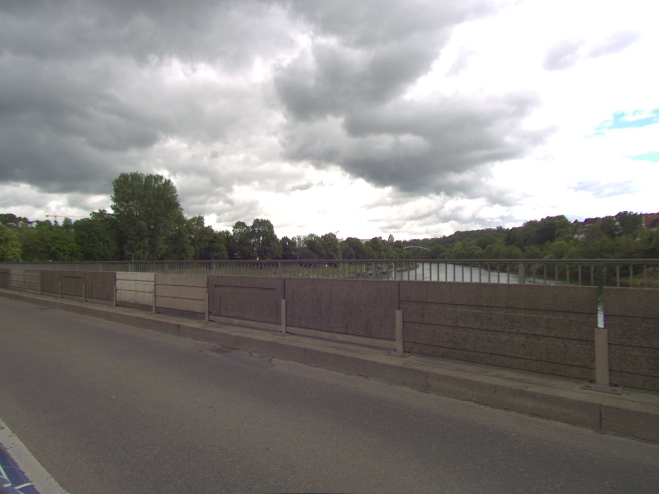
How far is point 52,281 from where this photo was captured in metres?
13.7

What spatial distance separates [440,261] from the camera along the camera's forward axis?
648 cm

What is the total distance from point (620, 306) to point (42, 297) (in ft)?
53.9

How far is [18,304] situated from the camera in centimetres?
1379

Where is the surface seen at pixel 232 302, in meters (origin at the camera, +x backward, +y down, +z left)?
(-7.36, 0.97, 1.75)

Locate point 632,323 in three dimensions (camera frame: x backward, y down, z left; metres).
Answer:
(-3.79, 0.67, -2.71)

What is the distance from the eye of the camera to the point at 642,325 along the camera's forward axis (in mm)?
3687

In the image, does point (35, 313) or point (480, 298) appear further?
point (35, 313)

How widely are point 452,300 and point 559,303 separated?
107 centimetres

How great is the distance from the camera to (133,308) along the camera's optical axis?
32.3ft

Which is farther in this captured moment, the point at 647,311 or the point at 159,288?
the point at 159,288

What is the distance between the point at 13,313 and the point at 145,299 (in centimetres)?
502

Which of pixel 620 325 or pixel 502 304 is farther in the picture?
pixel 502 304

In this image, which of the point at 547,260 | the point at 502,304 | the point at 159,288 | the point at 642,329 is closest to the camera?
the point at 642,329

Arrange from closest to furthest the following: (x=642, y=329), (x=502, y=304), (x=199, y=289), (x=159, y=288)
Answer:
(x=642, y=329) → (x=502, y=304) → (x=199, y=289) → (x=159, y=288)

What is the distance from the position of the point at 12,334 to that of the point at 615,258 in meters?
10.2

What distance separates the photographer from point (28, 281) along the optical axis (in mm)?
15538

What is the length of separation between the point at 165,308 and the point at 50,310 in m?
5.41

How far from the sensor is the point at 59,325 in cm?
906

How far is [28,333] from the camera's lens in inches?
314

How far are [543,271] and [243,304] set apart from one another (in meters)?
4.68

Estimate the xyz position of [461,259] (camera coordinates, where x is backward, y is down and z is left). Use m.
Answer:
(-6.29, 0.18, -1.99)

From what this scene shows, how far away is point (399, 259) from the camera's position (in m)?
6.93
